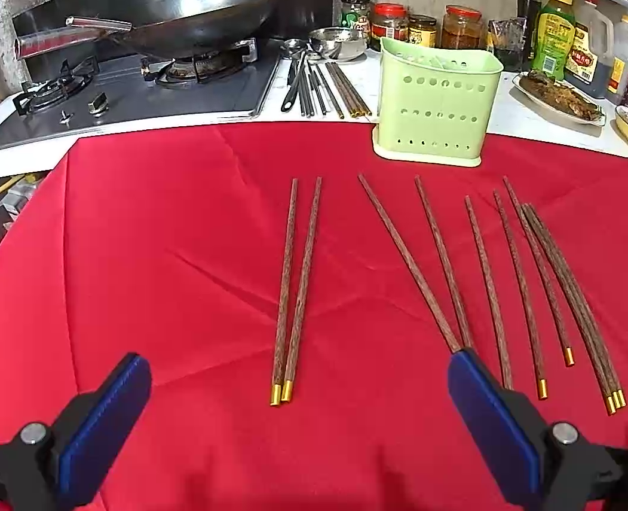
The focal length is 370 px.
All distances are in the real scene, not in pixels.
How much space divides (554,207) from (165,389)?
458 mm

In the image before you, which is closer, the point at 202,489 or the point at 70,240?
the point at 202,489

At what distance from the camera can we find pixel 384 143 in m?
0.435

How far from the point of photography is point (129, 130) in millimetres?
513

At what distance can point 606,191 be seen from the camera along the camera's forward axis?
1.341 ft

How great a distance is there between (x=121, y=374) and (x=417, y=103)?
15.52 inches

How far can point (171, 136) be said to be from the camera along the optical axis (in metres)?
0.489

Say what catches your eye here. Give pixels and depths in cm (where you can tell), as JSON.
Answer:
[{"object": "big dark metal wok", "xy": [204, 12]}, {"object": "red cloth-covered table", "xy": [156, 270], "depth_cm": 32.7}, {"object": "steel gas stove", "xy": [132, 97], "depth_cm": 59.6}]

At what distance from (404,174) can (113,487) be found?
0.423m

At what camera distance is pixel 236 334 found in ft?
0.931

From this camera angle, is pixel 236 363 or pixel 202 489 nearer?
pixel 202 489

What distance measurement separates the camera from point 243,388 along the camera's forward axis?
0.254m

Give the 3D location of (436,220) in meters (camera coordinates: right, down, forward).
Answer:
(0.127, -0.036, 0.367)

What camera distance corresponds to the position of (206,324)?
289 millimetres

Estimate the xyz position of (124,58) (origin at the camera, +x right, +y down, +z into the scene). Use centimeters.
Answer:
(-50.0, -52.6, 78.7)

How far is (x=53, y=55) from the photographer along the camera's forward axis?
0.770 metres

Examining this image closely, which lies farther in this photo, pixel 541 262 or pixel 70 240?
pixel 70 240

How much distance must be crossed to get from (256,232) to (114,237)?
15.9 centimetres
